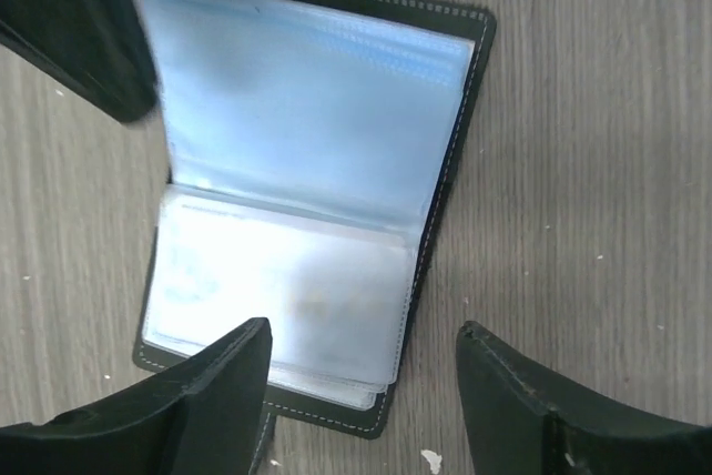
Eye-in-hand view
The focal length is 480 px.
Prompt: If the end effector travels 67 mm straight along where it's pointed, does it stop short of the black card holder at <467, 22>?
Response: yes

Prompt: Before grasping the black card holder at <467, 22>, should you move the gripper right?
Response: yes

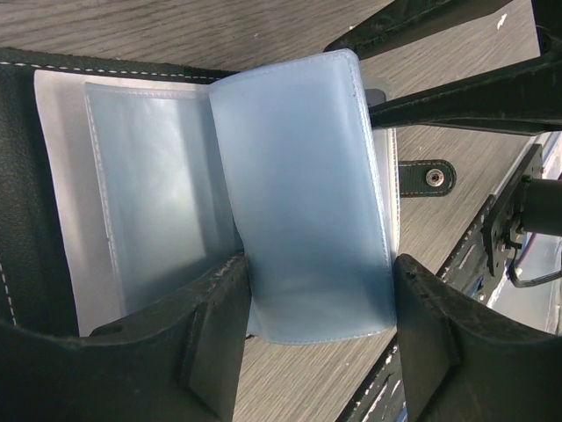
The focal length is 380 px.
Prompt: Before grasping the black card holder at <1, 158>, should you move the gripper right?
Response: no

